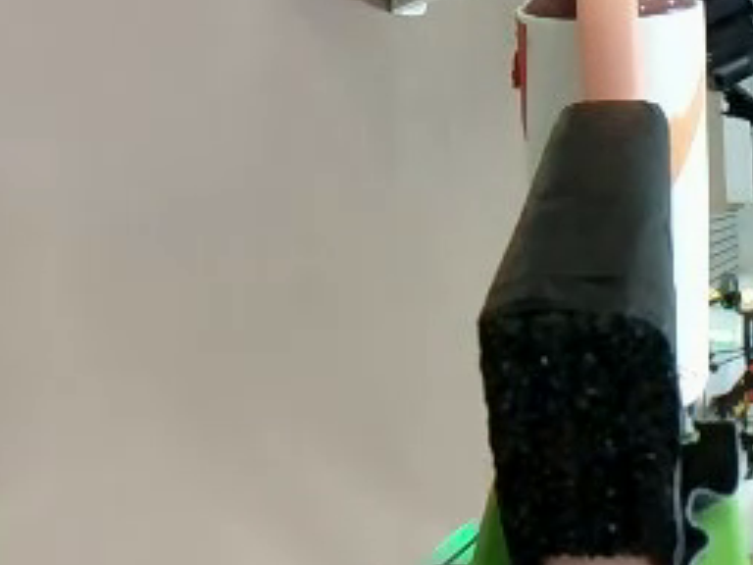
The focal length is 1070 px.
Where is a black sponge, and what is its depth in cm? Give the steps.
Location: (580, 301)
Opposite edges: (494, 462), (676, 454)
Apparent size = √((676 - 494)² + (462 - 454)²) = 182 px
Actual size ≈ 1.7 cm
Distance = focal length × actual size / apparent size = 1070 × 1.7 / 182 = 10.0 cm
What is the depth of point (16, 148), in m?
0.34
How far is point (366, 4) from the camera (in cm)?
60.2
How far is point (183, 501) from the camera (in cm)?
41.0
